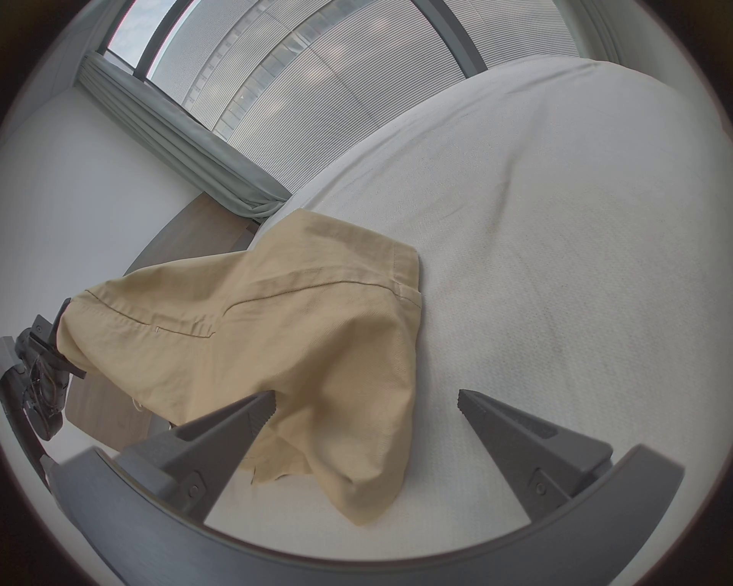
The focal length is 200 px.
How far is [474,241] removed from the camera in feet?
0.439

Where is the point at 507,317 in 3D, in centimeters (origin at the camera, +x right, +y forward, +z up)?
(7.9, 9.5, -1.3)

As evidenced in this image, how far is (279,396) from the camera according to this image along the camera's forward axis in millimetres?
90

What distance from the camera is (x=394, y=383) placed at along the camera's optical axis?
88 mm

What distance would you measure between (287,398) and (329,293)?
0.195 feet

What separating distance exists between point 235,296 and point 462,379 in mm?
148

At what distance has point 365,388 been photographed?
90 millimetres

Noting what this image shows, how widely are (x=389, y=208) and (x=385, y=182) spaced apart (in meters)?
0.095

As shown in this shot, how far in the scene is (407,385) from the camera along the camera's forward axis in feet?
0.285

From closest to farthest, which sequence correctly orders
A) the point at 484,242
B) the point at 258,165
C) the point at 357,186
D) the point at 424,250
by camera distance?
1. the point at 484,242
2. the point at 424,250
3. the point at 357,186
4. the point at 258,165

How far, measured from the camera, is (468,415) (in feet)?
0.252

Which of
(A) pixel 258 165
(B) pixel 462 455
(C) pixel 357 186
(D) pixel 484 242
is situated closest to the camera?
(B) pixel 462 455

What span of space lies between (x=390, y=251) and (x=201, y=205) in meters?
1.392

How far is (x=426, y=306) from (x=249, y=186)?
1347 millimetres

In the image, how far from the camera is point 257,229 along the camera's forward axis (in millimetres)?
1231

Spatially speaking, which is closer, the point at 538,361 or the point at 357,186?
the point at 538,361

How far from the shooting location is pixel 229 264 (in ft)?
0.641

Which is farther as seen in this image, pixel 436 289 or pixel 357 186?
pixel 357 186

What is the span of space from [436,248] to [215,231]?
130.9 cm

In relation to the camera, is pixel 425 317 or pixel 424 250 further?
pixel 424 250

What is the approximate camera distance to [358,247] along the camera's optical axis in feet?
0.446

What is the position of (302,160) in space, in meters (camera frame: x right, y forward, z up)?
(-0.396, 1.051, 0.823)

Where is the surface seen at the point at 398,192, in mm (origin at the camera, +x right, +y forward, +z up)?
(44, 249, 138)
